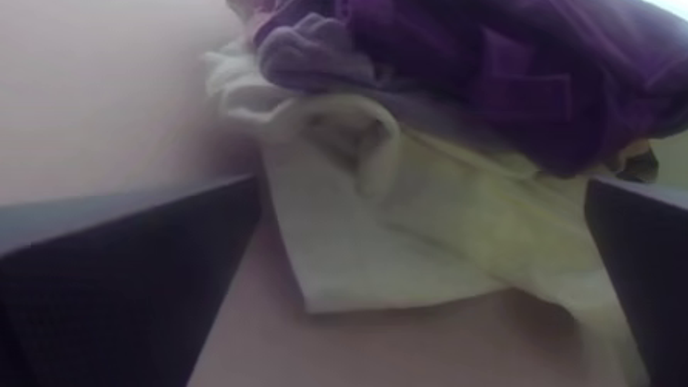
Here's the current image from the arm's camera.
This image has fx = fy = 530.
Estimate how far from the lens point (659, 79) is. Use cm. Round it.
29 cm.
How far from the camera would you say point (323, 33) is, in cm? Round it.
22 cm.
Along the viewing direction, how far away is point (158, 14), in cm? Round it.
36 cm.
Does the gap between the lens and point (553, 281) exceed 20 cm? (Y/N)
Y.
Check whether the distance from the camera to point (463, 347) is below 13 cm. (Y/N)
N.
